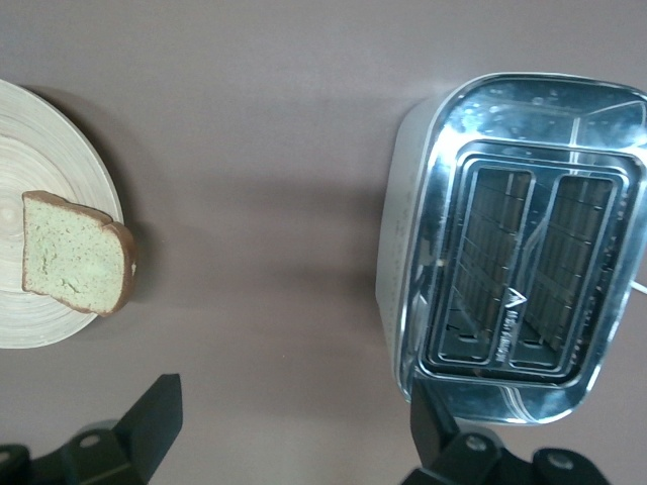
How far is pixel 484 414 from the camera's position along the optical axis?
0.29 m

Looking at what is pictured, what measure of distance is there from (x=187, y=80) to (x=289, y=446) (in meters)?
0.47

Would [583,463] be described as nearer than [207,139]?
Yes

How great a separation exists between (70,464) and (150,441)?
0.091ft

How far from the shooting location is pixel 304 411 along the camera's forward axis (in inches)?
20.16

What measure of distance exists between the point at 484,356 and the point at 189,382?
0.38 metres

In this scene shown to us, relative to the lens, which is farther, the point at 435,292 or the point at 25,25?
the point at 25,25

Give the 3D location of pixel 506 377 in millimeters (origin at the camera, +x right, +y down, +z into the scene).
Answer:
(135, 99, 290)

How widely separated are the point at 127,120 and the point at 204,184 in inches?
4.21

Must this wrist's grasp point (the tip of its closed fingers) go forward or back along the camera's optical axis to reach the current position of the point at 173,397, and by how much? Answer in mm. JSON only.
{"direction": "back", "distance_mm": 21}

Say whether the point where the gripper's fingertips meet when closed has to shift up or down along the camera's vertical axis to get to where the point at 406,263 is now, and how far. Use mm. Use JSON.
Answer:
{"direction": "up", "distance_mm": 46}

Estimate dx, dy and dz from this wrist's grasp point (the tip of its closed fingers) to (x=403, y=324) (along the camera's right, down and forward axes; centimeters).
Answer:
(6.7, -0.1, 11.8)

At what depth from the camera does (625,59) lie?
393mm

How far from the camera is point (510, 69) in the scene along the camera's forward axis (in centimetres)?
39.9

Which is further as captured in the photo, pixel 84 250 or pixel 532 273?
pixel 84 250

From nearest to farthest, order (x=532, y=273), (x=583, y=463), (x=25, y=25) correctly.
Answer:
1. (x=583, y=463)
2. (x=532, y=273)
3. (x=25, y=25)

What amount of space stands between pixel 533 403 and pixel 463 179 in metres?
0.18

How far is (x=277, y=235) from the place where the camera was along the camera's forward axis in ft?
1.48

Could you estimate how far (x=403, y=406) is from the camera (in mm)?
505

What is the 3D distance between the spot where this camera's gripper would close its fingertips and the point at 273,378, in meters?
0.36

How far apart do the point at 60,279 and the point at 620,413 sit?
70.1 centimetres

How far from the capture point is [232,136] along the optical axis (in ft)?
1.40

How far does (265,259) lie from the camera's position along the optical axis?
46.0 cm

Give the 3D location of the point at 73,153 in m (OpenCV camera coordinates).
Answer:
(-0.266, -0.096, 0.408)

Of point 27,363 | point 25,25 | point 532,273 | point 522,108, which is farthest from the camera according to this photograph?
point 27,363

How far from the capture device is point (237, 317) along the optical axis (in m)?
0.48

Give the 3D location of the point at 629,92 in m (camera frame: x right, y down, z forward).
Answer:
(0.184, -0.092, 0.235)
